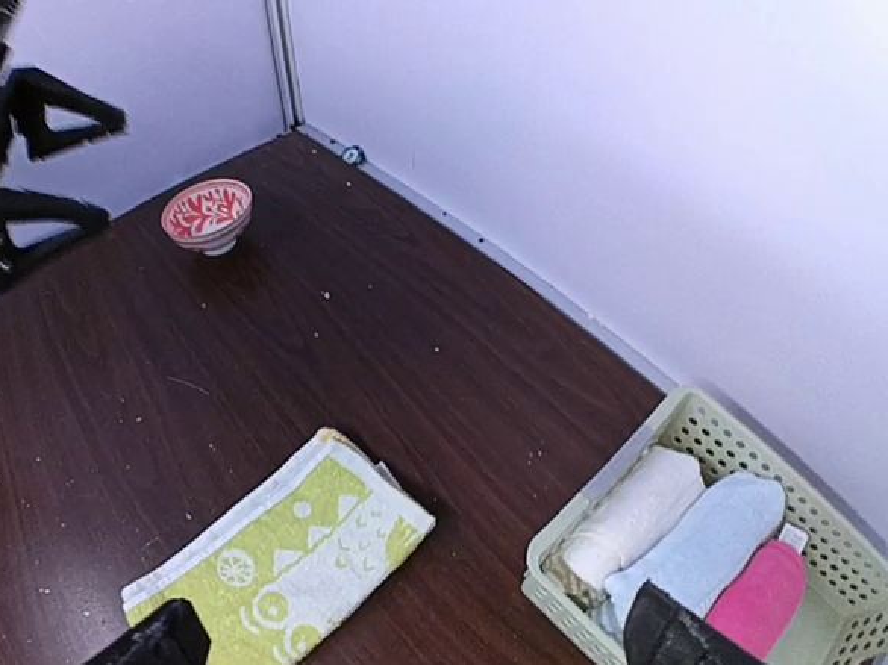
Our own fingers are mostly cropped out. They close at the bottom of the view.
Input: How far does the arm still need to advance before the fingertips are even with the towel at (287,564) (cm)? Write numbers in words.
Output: twenty-one centimetres
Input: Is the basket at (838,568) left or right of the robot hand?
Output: right
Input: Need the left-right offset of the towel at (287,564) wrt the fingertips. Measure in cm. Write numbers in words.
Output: ten centimetres left
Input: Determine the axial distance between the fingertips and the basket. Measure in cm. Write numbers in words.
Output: fifteen centimetres
